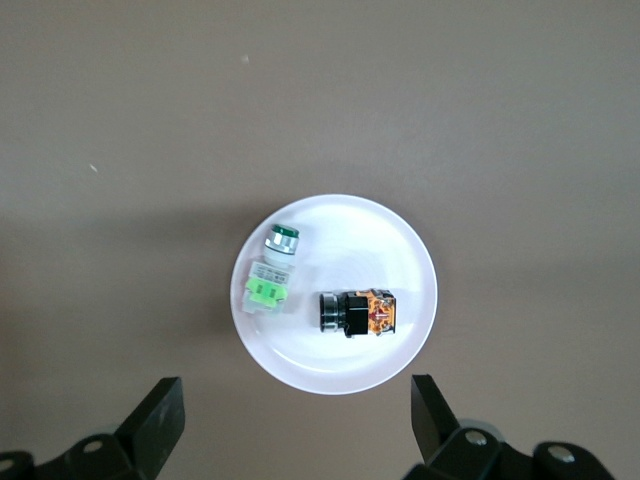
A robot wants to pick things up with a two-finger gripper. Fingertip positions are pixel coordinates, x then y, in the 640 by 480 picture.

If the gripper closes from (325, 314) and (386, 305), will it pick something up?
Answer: No

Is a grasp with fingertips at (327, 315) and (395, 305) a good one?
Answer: No

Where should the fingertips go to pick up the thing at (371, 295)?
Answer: [[355, 279], [356, 339]]

